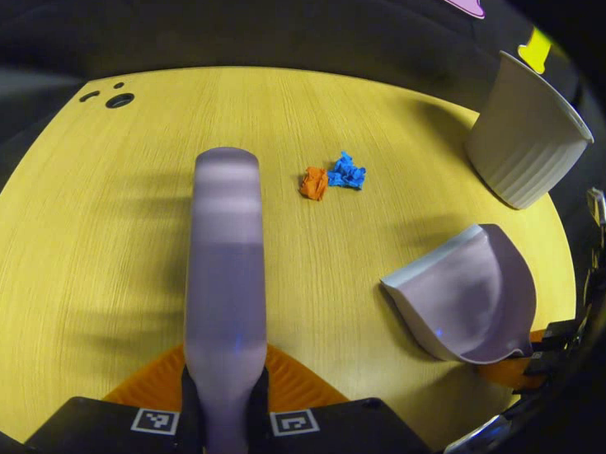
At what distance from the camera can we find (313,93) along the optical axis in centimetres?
41.3

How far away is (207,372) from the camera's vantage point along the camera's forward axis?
9.1 cm

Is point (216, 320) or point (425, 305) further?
point (425, 305)

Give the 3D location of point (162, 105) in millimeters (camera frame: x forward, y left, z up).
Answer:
(339, 209, 227)

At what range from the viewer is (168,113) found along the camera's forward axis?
1.081ft

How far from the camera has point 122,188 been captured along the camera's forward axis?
0.249 metres

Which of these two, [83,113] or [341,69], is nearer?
[83,113]

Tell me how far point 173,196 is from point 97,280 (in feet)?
0.429

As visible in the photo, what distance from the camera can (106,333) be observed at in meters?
0.170

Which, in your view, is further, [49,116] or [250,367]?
[49,116]

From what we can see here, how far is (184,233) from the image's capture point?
0.237 metres

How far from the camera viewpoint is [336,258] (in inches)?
10.23

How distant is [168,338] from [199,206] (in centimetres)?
14.7

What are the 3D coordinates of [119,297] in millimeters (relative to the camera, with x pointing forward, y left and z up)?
(190, 163, -77)

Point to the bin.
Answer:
(523,135)

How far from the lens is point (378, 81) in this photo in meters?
0.491

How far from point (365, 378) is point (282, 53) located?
570mm

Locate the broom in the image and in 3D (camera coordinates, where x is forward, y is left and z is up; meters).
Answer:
(224, 255), at (0.114, 0.035, -0.015)

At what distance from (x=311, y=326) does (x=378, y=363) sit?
0.272 feet
